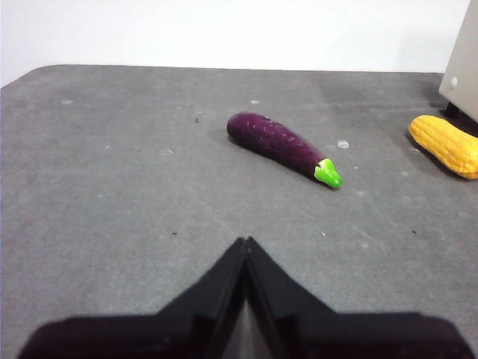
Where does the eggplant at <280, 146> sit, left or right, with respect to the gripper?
right

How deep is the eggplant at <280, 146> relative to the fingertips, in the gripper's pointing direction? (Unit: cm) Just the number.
27.4

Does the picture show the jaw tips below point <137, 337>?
no

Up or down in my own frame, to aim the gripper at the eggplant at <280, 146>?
down

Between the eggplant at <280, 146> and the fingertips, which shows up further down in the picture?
the fingertips

